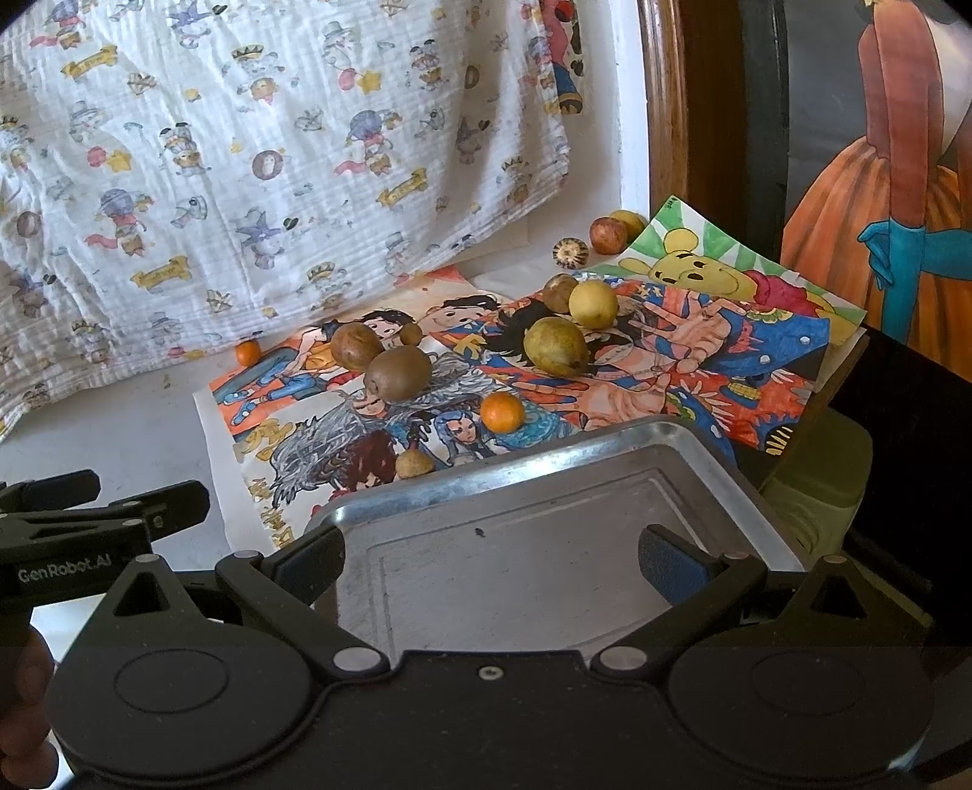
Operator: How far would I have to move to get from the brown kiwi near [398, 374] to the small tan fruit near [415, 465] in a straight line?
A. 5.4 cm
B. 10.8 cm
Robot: B
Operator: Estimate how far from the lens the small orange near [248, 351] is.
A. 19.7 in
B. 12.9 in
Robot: A
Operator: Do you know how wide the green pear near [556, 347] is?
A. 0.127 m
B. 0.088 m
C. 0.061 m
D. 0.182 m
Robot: C
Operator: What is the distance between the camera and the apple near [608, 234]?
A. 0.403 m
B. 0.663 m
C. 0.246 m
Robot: B
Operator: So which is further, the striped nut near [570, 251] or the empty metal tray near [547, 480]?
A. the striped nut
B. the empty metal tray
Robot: A
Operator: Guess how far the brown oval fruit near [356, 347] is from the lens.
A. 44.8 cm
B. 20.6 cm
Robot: A
